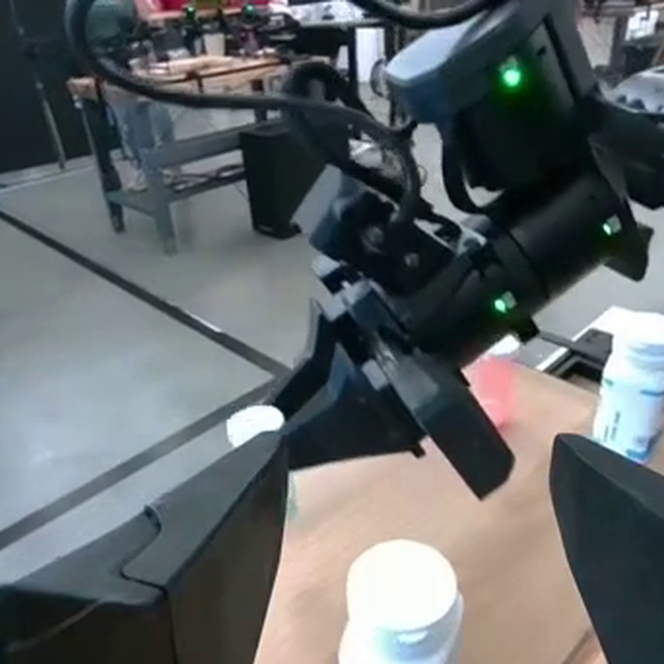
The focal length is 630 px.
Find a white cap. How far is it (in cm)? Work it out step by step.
Pixel: (402, 579)
Opposite edges: (348, 586), (457, 586)
Span in pixels = 457 - 348 = 109 px
Physical span ≈ 3.8 cm
Distance = focal length * physical span / span in pixels = 630 * 3.8 / 109 = 22.0 cm
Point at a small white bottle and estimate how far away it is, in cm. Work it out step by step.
Pixel: (398, 653)
Opposite edges: (351, 617), (459, 625)
Span in pixels = sqrt((459 - 351)^2 + (625 - 617)^2) = 108 px
Physical span ≈ 3.8 cm
Distance = focal length * physical span / span in pixels = 630 * 3.8 / 108 = 22.2 cm
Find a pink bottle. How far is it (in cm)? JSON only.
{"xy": [490, 375], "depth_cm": 40.9}
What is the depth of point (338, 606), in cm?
31.0
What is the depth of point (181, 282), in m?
2.940
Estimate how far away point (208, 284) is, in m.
2.926
